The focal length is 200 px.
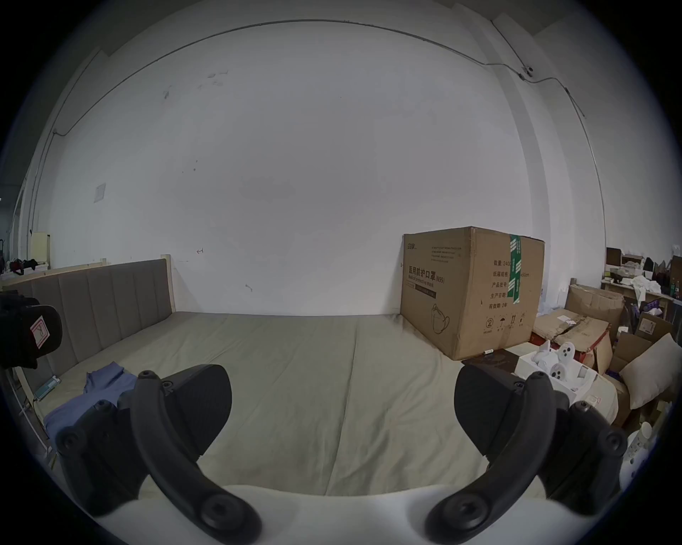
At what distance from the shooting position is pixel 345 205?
1.110m

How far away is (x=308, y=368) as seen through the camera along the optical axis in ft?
1.997

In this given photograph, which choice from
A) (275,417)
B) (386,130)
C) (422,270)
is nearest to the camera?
(275,417)

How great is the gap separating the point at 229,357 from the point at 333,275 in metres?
0.708

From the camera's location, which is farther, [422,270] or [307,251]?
[307,251]

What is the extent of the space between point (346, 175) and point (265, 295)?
0.848 meters

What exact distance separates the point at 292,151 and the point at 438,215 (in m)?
0.982

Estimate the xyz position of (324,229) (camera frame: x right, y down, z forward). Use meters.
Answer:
(-0.091, -0.245, 1.117)

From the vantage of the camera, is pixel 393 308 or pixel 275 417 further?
pixel 393 308

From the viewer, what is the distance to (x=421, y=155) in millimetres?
1098

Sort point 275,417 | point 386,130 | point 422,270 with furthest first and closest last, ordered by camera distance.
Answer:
point 386,130
point 422,270
point 275,417

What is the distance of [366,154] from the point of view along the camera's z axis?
107.4cm

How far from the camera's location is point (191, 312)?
1035 millimetres

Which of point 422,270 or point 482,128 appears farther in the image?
point 482,128

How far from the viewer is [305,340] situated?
0.821m

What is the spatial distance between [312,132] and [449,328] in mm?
1263

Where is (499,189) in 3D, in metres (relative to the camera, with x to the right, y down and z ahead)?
(1.264, -0.663, 1.187)

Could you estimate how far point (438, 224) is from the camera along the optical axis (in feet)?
3.853

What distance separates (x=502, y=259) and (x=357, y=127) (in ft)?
3.564

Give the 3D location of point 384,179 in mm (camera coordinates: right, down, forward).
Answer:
(263, -562, 1106)

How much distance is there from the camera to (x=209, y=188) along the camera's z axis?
1.000 metres

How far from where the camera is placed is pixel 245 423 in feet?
1.133

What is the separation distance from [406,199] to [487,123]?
1156 millimetres
